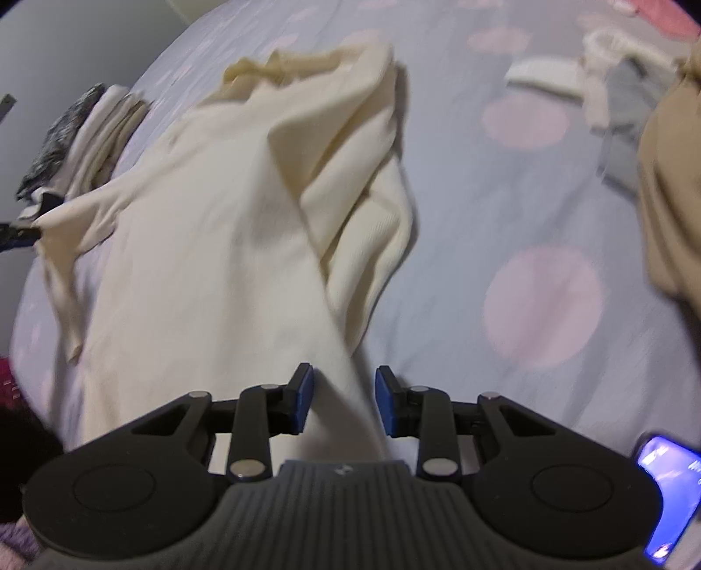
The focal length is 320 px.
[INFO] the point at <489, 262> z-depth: 172 millimetres.
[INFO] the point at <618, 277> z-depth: 139 millimetres.
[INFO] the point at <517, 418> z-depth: 74 millimetres.
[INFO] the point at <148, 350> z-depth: 236 millimetres.
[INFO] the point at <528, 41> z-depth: 241 millimetres.
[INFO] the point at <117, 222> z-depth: 335 millimetres.
